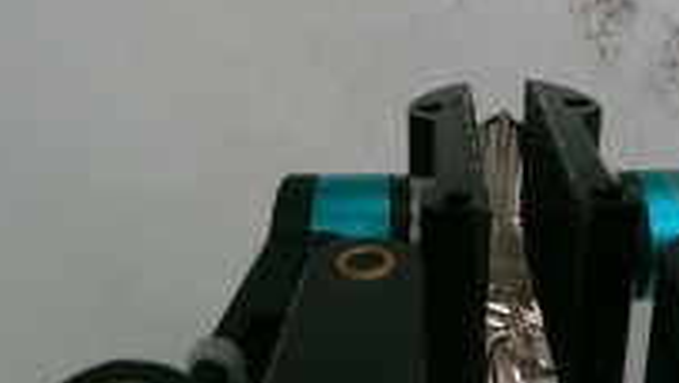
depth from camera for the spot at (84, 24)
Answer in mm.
Roughly 209 mm
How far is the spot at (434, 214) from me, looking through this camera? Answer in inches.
Roughly 3.2 in
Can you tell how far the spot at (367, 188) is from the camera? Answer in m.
Roughly 0.090 m
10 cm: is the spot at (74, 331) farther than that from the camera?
Yes
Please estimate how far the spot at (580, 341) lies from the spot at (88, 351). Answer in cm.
Roughly 13.1 cm
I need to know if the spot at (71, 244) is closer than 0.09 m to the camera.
No
